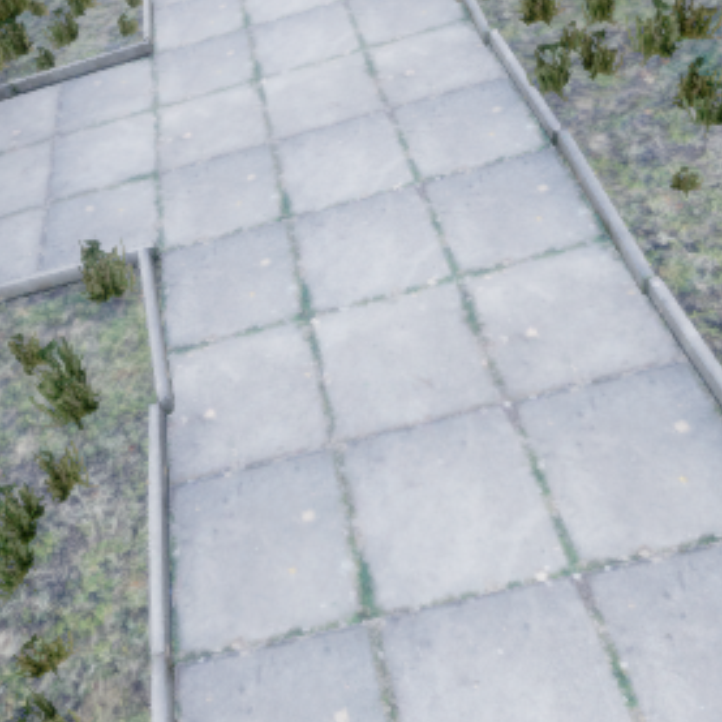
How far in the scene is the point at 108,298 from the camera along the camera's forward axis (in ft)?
19.4

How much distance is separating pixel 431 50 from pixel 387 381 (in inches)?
139

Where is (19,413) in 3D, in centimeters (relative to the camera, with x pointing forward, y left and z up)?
(542, 228, -33)

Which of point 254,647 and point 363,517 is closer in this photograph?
point 254,647

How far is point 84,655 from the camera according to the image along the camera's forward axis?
438cm

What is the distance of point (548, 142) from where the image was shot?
615cm

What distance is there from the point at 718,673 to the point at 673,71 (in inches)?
171

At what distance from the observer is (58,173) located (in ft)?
23.0

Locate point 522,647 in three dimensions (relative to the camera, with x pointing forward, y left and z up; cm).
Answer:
(411, -70, -125)

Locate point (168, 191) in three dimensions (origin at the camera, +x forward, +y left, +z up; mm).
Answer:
(6570, 1590, 1406)

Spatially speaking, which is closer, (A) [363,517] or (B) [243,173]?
(A) [363,517]

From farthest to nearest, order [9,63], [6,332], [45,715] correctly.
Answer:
1. [9,63]
2. [6,332]
3. [45,715]

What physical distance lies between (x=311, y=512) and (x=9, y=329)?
281cm

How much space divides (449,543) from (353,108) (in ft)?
12.7

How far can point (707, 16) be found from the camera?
6.73 metres

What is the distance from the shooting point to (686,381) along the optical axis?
4.79 metres

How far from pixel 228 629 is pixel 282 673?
360mm

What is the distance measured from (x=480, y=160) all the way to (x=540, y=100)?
662 mm

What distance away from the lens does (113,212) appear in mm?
6530

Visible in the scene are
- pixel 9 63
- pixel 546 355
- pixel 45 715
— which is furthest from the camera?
pixel 9 63

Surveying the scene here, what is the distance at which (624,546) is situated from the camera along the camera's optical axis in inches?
170

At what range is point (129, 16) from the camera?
859cm

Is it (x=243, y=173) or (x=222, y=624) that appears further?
(x=243, y=173)
